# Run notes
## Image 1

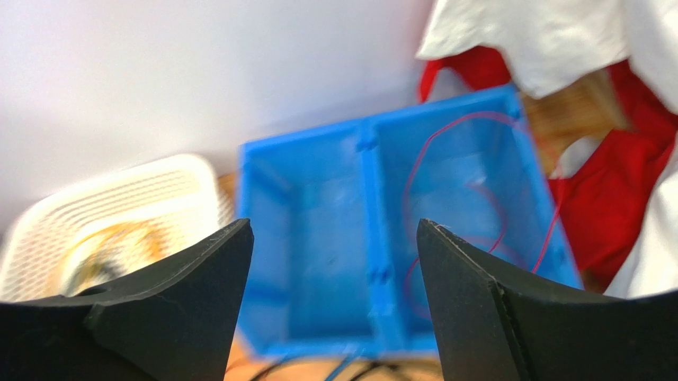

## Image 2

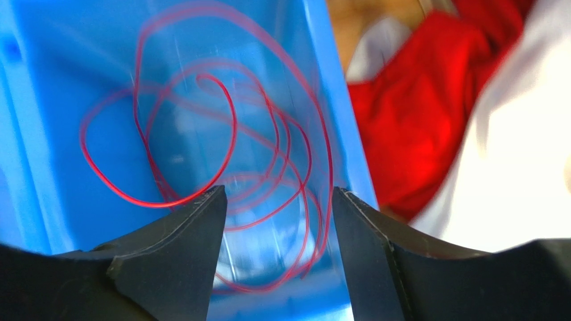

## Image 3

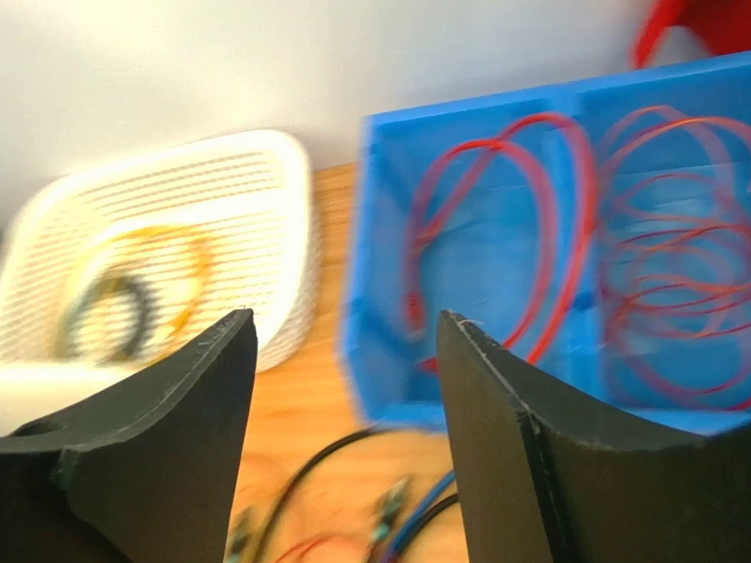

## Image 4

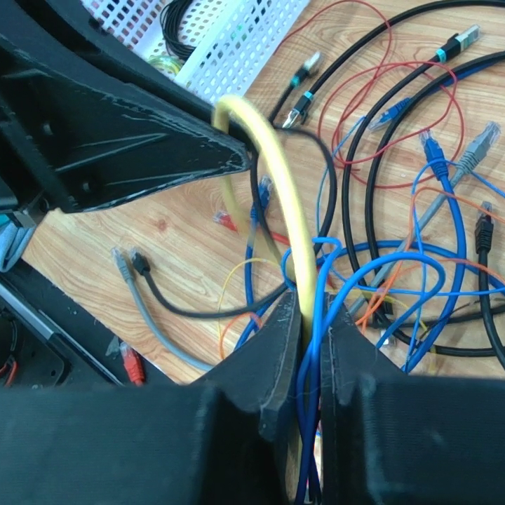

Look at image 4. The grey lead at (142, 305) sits 0.33 meters from the gripper's fingertips.
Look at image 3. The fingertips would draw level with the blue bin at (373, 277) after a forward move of 0.17 meters.
